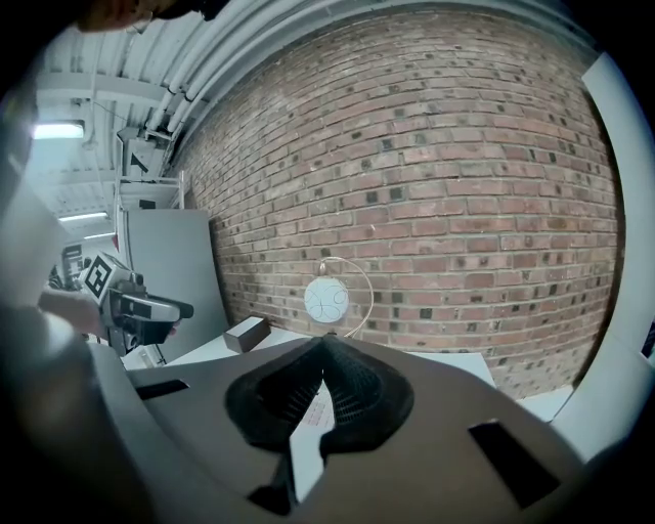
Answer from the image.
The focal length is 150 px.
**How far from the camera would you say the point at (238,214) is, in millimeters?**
Approx. 799mm

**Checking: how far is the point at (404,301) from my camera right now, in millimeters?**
Approx. 498mm

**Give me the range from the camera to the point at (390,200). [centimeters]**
Approx. 46.5cm

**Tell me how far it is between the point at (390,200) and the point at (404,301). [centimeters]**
Approx. 34.9cm

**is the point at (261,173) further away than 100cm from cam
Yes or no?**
No

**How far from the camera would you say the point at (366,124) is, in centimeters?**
Approx. 44.0cm

